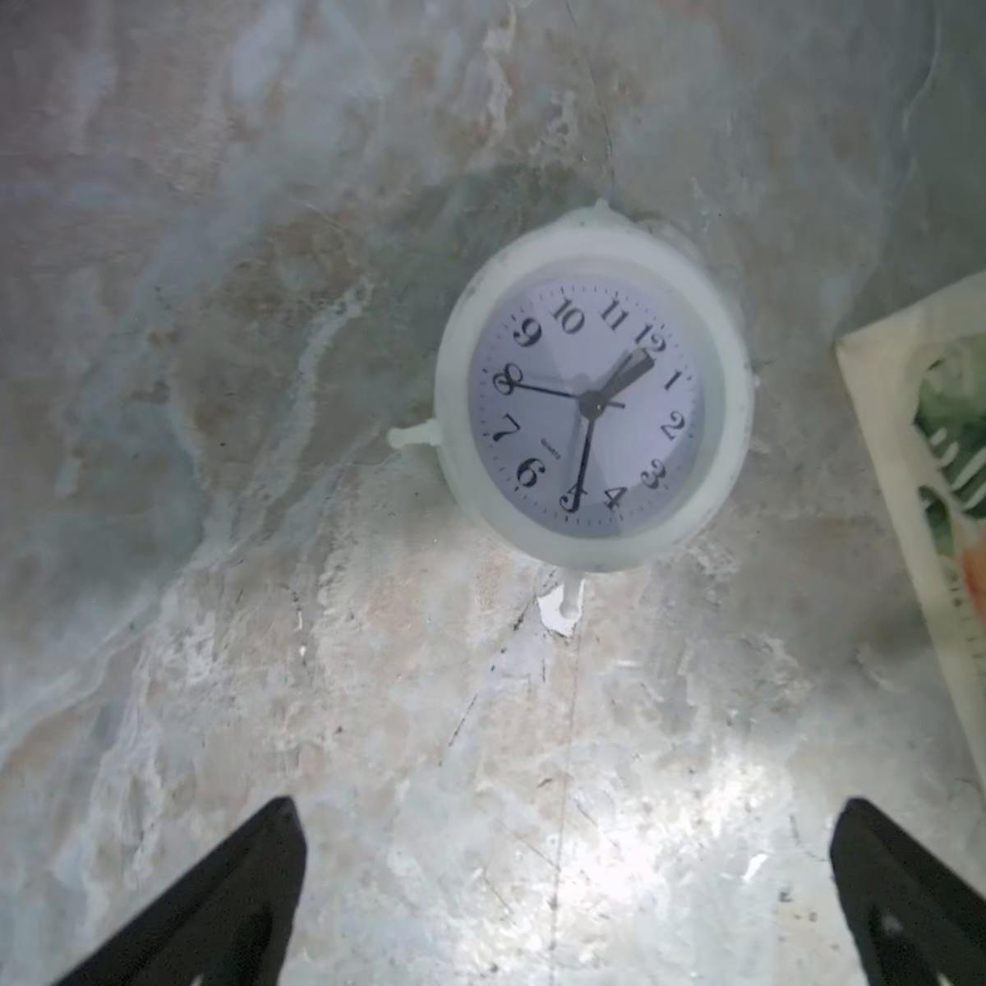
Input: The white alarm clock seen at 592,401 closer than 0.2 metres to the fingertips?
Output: yes
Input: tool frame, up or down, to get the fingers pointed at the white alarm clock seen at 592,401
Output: up
